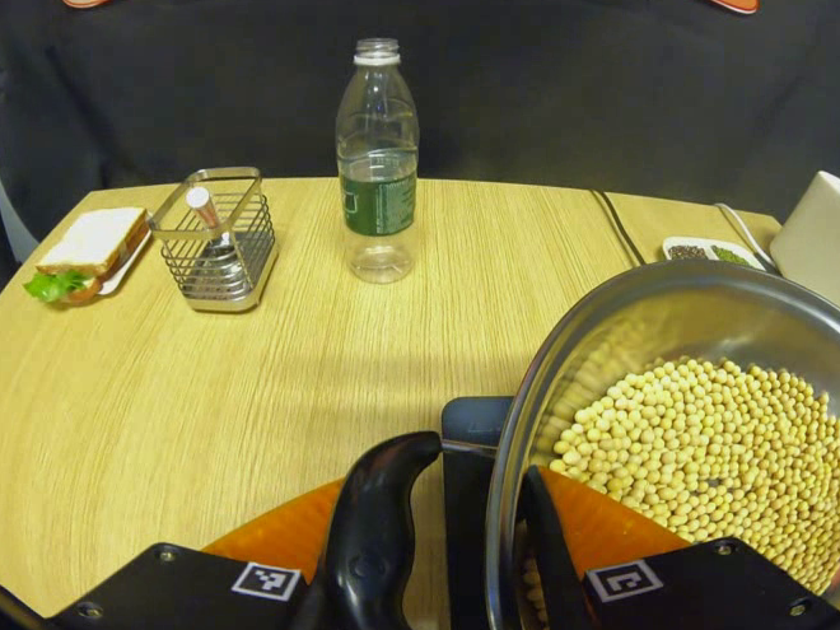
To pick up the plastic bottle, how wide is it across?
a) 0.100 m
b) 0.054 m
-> b
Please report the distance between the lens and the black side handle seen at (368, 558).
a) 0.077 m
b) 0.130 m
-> a
